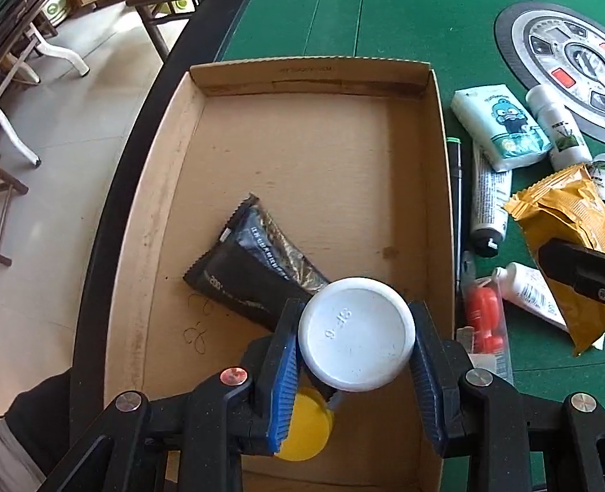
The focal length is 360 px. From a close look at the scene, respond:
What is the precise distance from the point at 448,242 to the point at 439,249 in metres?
0.01

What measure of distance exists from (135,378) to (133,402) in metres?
0.17

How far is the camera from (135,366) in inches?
8.75

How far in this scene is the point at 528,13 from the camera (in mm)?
278

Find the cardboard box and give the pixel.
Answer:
(301,75)

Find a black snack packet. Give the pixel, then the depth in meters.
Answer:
[251,263], 0.200 meters

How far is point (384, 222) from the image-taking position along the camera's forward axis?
0.743 feet

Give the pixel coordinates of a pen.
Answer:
(455,174)

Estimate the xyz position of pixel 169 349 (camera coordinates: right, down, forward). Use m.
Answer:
(-0.092, 0.070, 0.224)

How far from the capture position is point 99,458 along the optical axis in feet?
0.19

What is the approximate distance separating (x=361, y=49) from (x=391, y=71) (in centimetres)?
7.4

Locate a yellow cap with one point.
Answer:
(305, 425)

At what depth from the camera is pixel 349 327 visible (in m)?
0.10

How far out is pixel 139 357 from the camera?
0.739 ft

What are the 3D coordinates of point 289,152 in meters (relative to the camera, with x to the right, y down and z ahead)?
(-0.010, -0.067, 0.252)

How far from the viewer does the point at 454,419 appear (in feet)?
0.22

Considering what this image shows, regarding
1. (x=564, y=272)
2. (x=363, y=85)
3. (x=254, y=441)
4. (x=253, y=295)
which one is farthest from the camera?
(x=363, y=85)

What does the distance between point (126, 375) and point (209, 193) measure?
14.5 centimetres

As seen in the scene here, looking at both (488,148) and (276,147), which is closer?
(488,148)

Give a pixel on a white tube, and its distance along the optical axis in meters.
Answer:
(488, 202), 0.207 meters

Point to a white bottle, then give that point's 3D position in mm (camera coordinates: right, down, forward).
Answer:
(357, 334), at (15, 25, 96)

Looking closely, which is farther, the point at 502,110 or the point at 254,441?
the point at 502,110

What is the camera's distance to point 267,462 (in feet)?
0.63
